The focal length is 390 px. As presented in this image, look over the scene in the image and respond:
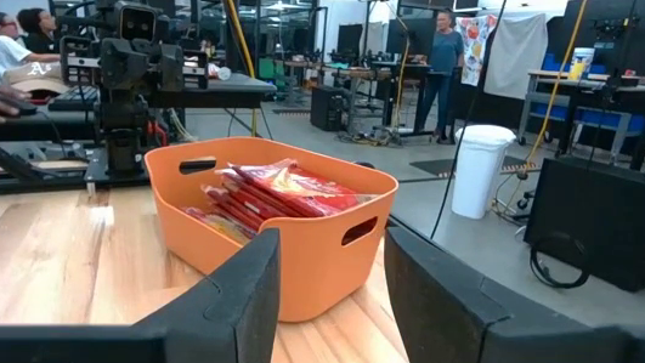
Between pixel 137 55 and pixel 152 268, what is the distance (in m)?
0.258

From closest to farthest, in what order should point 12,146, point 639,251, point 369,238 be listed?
point 369,238 → point 12,146 → point 639,251

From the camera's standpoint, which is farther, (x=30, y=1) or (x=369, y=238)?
(x=30, y=1)

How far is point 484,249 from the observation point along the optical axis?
2.358 meters

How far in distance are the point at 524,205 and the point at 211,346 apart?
3213 millimetres

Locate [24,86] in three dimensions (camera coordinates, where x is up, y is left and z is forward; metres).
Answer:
(0.286, 0.901, 1.113)

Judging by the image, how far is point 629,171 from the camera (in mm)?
2131

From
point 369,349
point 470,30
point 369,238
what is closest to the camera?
point 369,349

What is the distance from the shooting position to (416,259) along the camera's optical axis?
0.279 ft

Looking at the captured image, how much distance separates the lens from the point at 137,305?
0.376m

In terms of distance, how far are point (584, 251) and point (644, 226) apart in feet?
0.941

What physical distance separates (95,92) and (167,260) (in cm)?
37.0

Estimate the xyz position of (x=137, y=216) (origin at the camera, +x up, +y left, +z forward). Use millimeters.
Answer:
(-52, 272, 558)

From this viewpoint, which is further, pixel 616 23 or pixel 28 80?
pixel 616 23

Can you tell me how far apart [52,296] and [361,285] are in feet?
1.051

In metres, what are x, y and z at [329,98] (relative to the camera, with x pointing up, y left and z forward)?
(1.062, -0.085, 5.030)

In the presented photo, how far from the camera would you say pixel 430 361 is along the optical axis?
79mm

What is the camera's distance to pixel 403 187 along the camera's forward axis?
3.253 metres

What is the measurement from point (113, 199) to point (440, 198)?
9.076 feet

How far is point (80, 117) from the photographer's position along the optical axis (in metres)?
0.908

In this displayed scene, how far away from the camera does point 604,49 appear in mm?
2534

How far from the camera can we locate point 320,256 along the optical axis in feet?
1.146

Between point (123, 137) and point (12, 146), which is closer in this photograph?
point (123, 137)
